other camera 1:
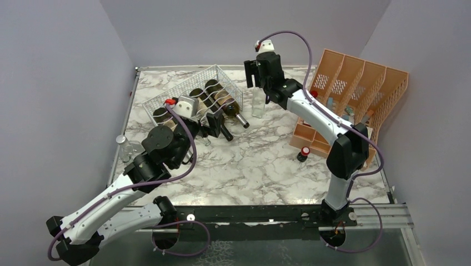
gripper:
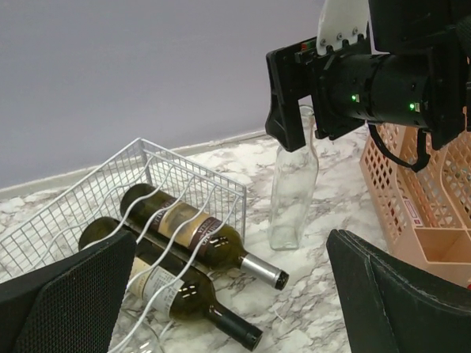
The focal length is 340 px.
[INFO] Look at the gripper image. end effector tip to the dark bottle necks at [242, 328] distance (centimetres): 32
